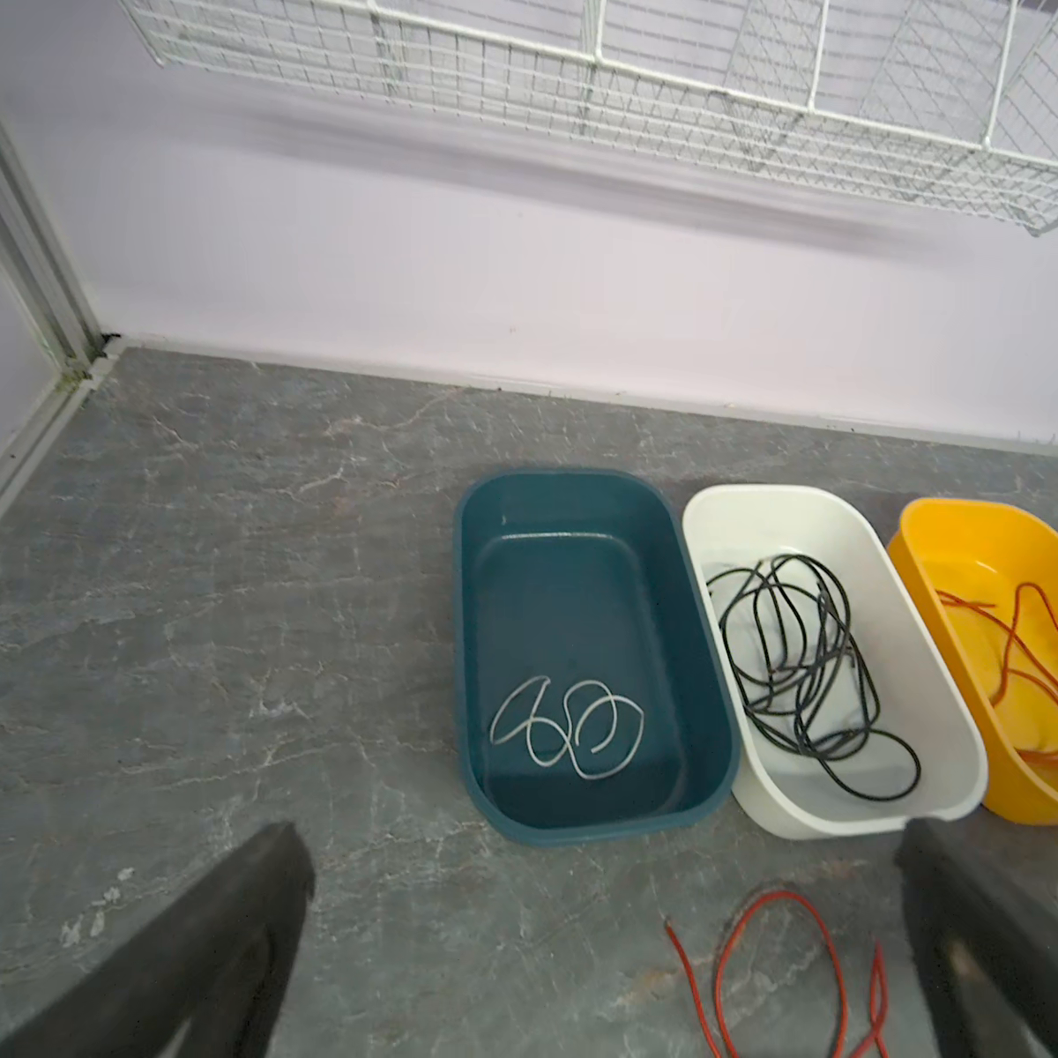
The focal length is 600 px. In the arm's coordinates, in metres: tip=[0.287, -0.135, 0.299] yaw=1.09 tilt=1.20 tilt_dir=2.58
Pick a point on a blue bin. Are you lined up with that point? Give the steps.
Blue bin: pixel (577, 589)
Going straight down, the gripper lands at: (475, 1020)
Error right in the image ~ 0.050 m
Error up in the image ~ 0.248 m
Image right, in the arm's axes = (cos(yaw), sin(yaw)) = (cos(1.09), sin(1.09)) = (0.462, 0.887)
Image up, in the arm's axes = (-sin(yaw), cos(yaw)) = (-0.887, 0.462)
Move = error right * image right + error up * image up = 0.050 * (0.462, 0.887) + 0.248 * (-0.887, 0.462) = (-0.197, 0.159) m
Goal = tip + move = (0.287, -0.135) + (-0.197, 0.159) = (0.090, 0.024) m
Distance to move = sqrt((-0.197)**2 + 0.159**2) = 0.253 m
Lined up (within 0.02 m)? 0.253 >= 0.02, so no
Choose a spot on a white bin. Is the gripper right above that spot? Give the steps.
White bin: pixel (748, 523)
Going straight down, the gripper lands at: (475, 1020)
Error right in the image ~ 0.190 m
Error up in the image ~ 0.306 m
Image right, in the arm's axes = (cos(yaw), sin(yaw)) = (cos(1.09), sin(1.09)) = (0.462, 0.887)
Image up, in the arm's axes = (-sin(yaw), cos(yaw)) = (-0.887, 0.462)
Move = error right * image right + error up * image up = 0.190 * (0.462, 0.887) + 0.306 * (-0.887, 0.462) = (-0.184, 0.310) m
Goal = tip + move = (0.287, -0.135) + (-0.184, 0.310) = (0.103, 0.175) m
Distance to move = sqrt((-0.184)**2 + 0.310**2) = 0.360 m
Lined up (within 0.02 m)? 0.360 >= 0.02, so no
